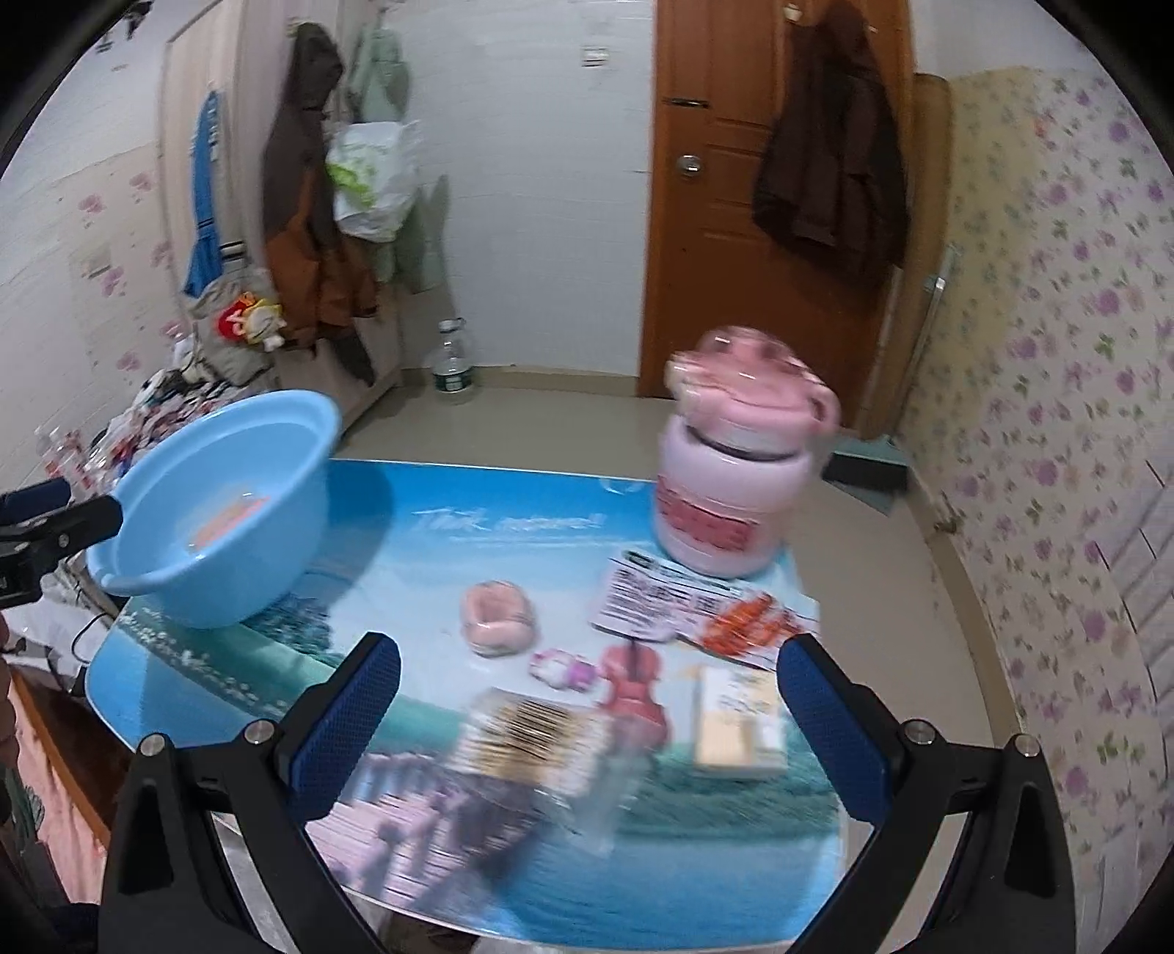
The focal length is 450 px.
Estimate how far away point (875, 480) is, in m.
1.230
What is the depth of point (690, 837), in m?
0.173
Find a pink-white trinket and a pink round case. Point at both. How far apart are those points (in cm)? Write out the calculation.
Pink-white trinket: pixel (560, 668), depth ~ 23.5 cm
Pink round case: pixel (499, 613), depth ~ 25.4 cm
Gap in the image plane ~ 4.6 cm
Depth gap = 25.4 - 23.5 = 1.9 cm
Total distance = sqrt(gap in the image plane**2 + depth gap**2) = sqrt(4.6**2 + 1.9**2) = 5.0 cm
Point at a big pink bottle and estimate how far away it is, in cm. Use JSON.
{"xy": [734, 478], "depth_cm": 25.6}
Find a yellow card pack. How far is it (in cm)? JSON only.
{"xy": [737, 720], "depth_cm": 20.5}
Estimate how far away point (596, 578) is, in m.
0.313
